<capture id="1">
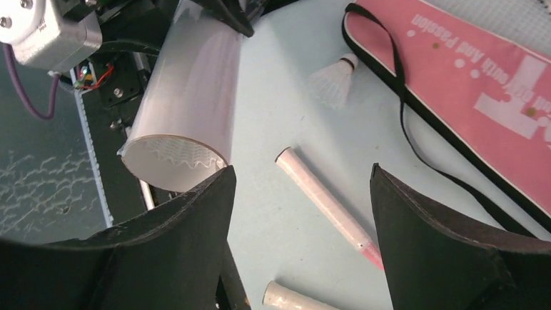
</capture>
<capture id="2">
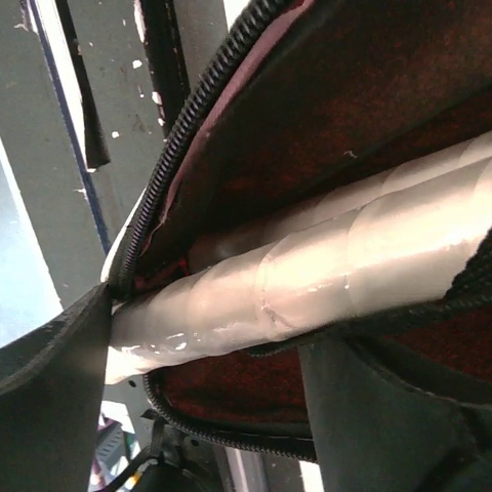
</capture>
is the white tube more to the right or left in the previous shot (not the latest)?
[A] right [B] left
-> B
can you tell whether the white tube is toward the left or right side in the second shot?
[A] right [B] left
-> A
